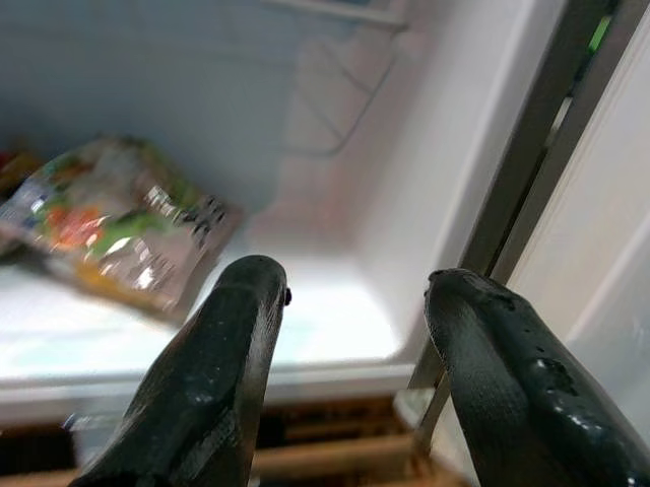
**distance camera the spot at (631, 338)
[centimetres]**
~14.9 centimetres

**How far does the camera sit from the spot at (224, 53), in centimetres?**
~32.7 centimetres

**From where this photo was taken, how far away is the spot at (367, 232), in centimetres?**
~35.0 centimetres

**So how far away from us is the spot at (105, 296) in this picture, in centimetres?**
~26.1 centimetres

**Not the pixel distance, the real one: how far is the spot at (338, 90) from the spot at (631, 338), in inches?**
~11.1 inches

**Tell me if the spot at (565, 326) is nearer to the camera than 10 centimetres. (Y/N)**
N

